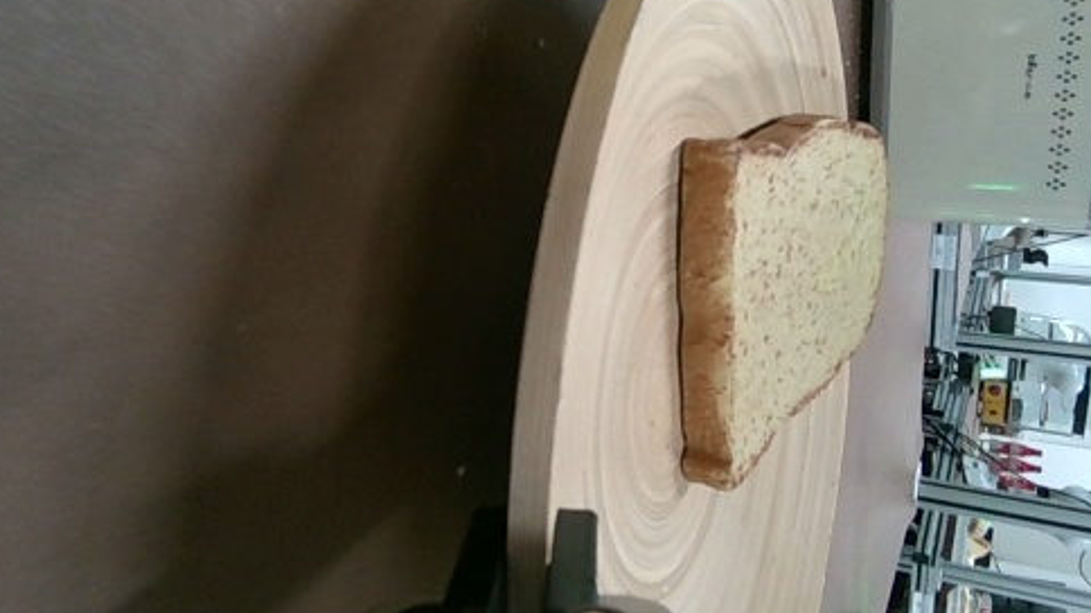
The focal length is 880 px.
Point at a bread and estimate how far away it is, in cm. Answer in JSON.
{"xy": [783, 203], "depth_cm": 25.6}
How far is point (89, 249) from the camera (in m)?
0.131
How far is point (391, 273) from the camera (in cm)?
19.4
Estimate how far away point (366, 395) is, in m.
0.190
